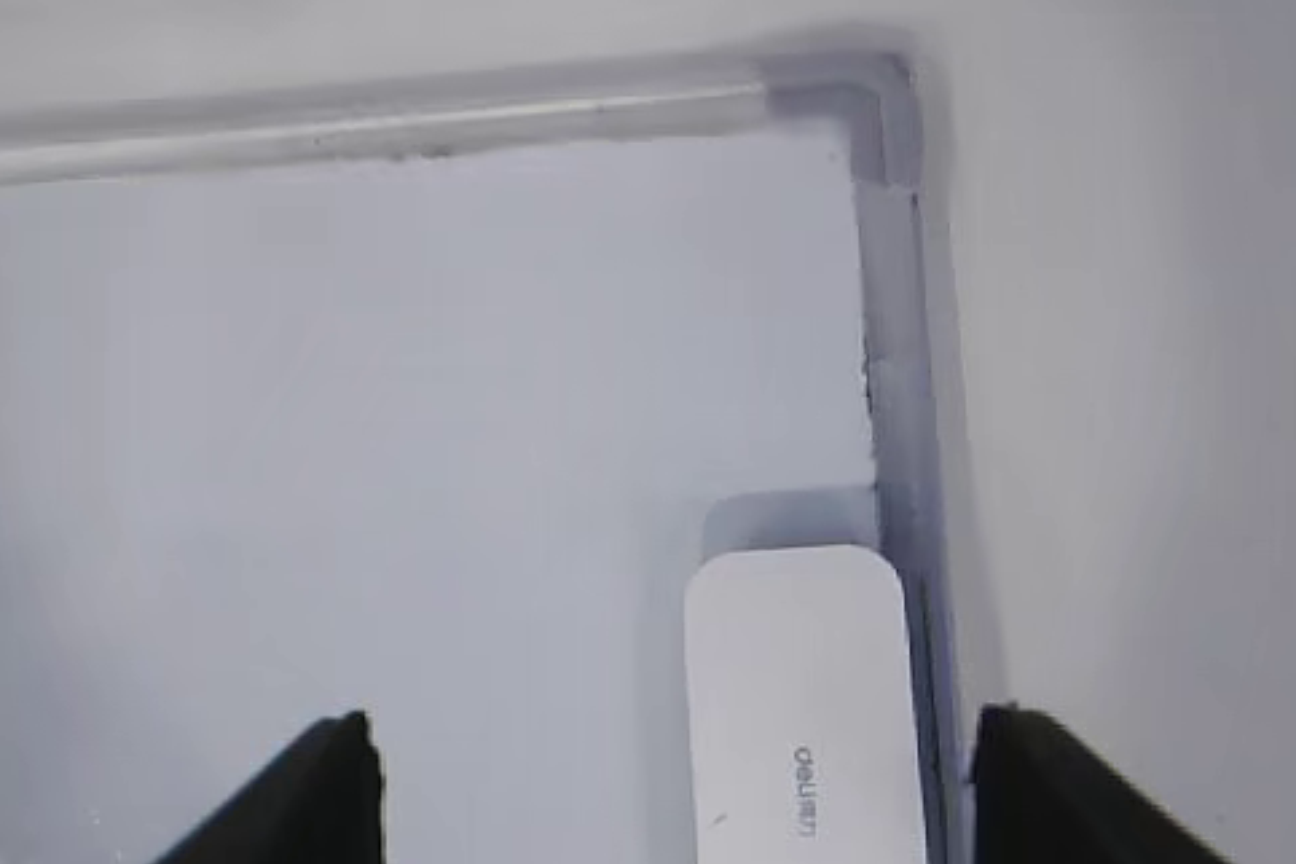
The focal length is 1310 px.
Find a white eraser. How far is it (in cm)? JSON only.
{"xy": [814, 862], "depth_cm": 34.3}
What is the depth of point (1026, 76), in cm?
39.7
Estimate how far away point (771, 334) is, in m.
0.391
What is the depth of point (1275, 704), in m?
0.374
